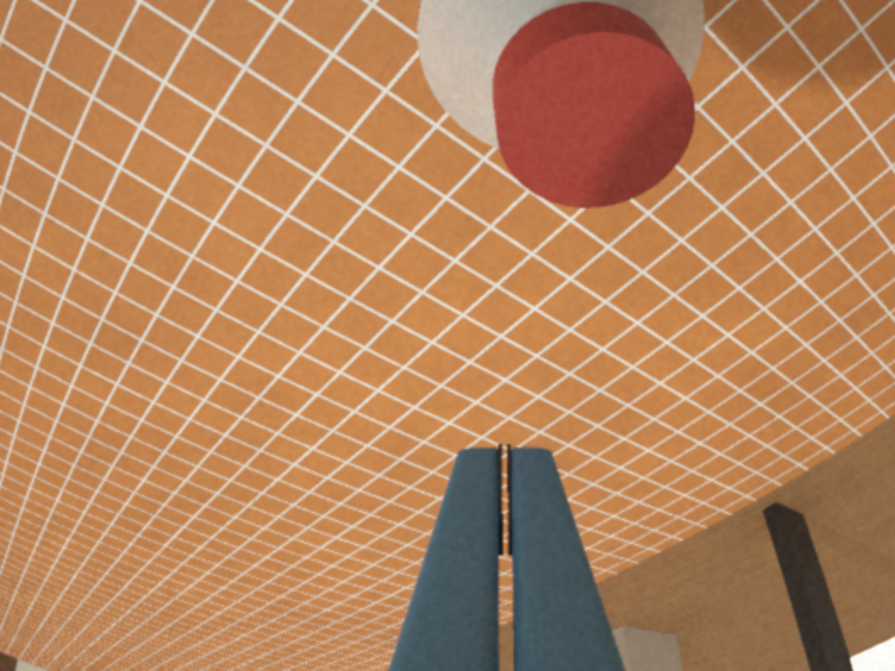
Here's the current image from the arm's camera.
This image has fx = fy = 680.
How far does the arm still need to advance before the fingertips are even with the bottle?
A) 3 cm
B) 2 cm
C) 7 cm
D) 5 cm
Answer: A)
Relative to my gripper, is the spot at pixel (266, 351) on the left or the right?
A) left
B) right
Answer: A)
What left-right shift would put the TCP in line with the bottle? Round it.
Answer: 1 cm to the right
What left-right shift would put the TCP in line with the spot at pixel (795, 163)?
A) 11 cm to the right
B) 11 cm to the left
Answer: A)
